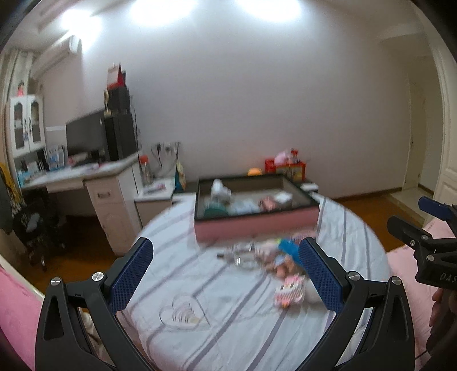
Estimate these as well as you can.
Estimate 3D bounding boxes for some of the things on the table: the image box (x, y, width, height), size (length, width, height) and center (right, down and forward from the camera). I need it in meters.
clear plastic object: [217, 242, 43, 28]; [0.064, 0.063, 0.017]; [0.016, 0.120, 0.297] m

